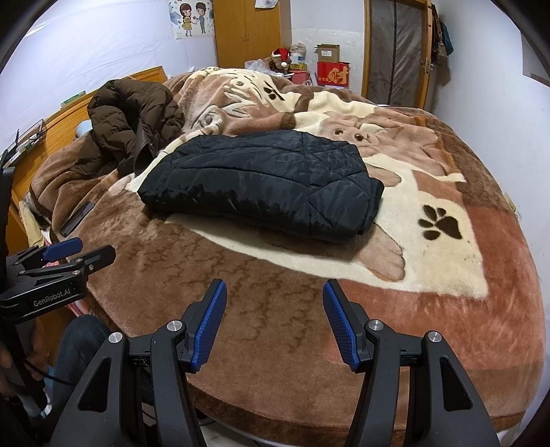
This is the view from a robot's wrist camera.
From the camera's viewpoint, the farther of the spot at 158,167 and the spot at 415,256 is the spot at 158,167.
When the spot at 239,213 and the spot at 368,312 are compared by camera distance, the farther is the spot at 239,213.
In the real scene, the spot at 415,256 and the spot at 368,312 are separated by 0.16 m, point to point.
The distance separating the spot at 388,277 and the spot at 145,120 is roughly 0.83 m.
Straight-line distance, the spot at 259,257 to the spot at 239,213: 0.08 m.
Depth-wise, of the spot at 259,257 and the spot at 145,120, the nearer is the spot at 259,257.
